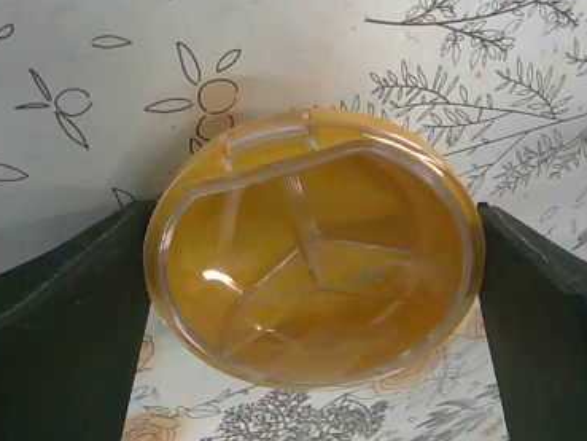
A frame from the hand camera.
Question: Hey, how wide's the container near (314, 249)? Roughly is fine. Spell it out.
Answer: Seventy-two millimetres

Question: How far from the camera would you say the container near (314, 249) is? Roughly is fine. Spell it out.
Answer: One hundred forty-four millimetres

